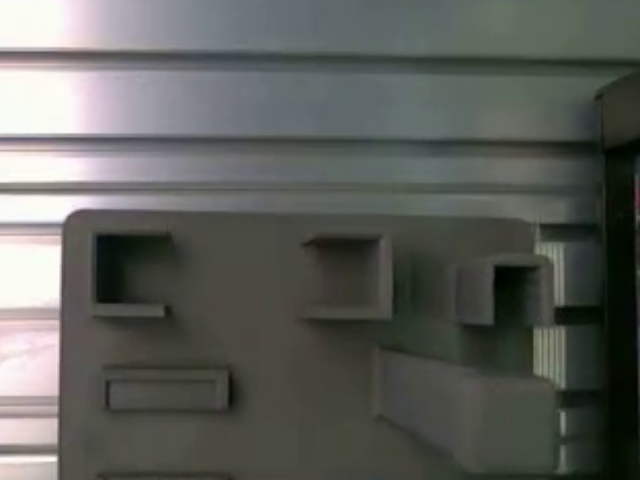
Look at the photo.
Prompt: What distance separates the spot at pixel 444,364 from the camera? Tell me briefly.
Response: 28.7 cm, roughly.

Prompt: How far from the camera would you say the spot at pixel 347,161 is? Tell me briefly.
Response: Estimated at 38.7 cm.

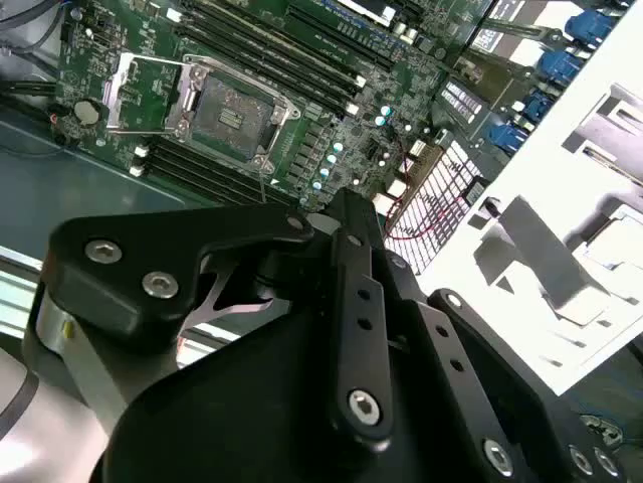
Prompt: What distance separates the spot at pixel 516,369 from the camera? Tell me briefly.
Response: 9.9 cm, roughly.

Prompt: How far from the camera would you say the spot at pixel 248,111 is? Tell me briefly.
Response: Estimated at 33.4 cm.

